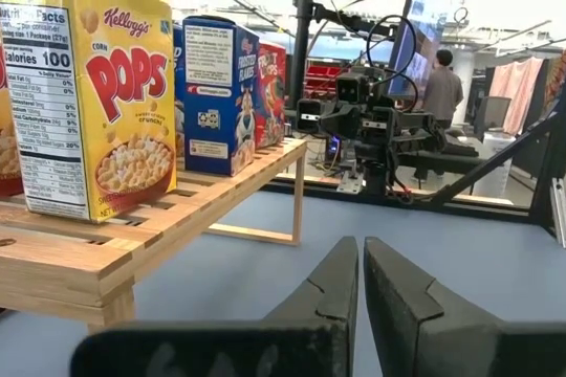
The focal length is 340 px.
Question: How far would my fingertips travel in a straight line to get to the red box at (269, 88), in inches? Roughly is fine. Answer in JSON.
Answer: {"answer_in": 12}

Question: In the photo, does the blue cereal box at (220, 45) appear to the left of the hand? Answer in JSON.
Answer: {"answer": true}

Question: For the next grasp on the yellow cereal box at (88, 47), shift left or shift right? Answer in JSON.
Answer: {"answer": "left"}

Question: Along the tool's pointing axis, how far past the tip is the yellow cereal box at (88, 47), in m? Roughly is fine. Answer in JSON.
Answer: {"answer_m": 0.07}

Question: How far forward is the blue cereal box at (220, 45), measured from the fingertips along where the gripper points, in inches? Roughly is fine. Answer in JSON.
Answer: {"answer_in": 7}

